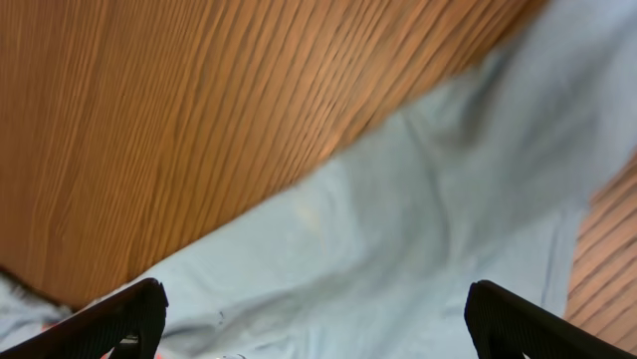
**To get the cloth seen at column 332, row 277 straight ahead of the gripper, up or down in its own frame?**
Down.

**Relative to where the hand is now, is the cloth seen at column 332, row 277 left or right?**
Right.

